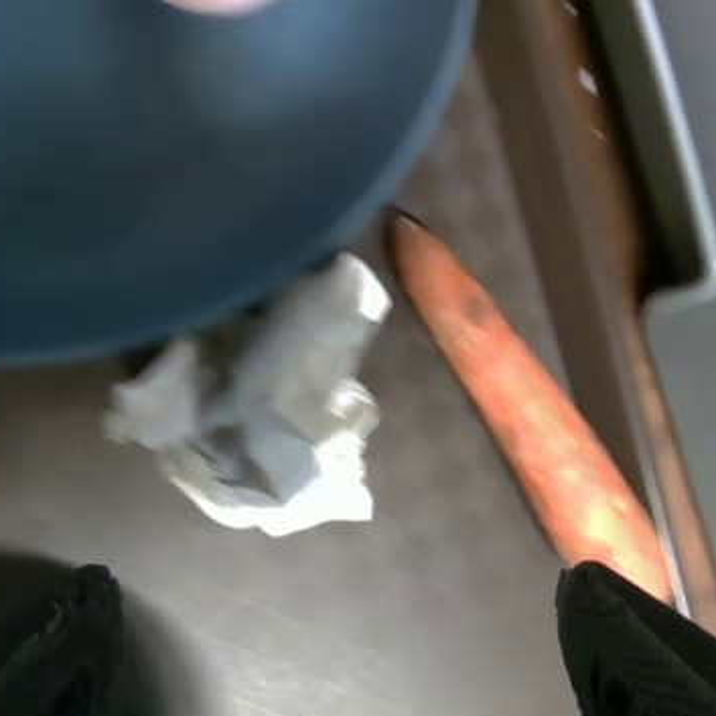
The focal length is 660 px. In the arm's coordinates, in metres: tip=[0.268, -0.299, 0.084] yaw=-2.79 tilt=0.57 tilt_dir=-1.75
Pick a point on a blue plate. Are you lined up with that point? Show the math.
Blue plate: at (17, 199)
Where the gripper would land: (253, 520)
Error right in the image ~ -0.055 m
Error up in the image ~ 0.074 m
Image right, in the arm's axes = (cos(yaw), sin(yaw)) = (cos(-2.79), sin(-2.79)) = (-0.939, -0.344)
Image up, in the arm's axes = (-sin(yaw), cos(yaw)) = (0.344, -0.939)
Move = error right * image right + error up * image up = -0.055 * (-0.939, -0.344) + 0.074 * (0.344, -0.939) = (0.077, -0.051) m
New position = tip + move = (0.268, -0.299) + (0.077, -0.051) = (0.345, -0.350) m
Length of the move = sqrt(0.077**2 + (-0.051)**2) = 0.092 m
Lined up (within 0.02 m)? 0.092 >= 0.02, so no
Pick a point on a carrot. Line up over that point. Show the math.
Carrot: at (595, 518)
Where the gripper would land: (253, 520)
Error right in the image ~ 0.098 m
Error up in the image ~ -0.006 m
Image right, in the arm's axes = (cos(yaw), sin(yaw)) = (cos(-2.79), sin(-2.79)) = (-0.939, -0.344)
Image up, in the arm's axes = (-sin(yaw), cos(yaw)) = (0.344, -0.939)
Move = error right * image right + error up * image up = 0.098 * (-0.939, -0.344) + (-0.006) * (0.344, -0.939) = (-0.094, -0.028) m
New position = tip + move = (0.268, -0.299) + (-0.094, -0.028) = (0.174, -0.327) m
Length of the move = sqrt((-0.094)**2 + (-0.028)**2) = 0.098 m
Lined up before the move (within 0.02 m)? 0.098 >= 0.02, so no
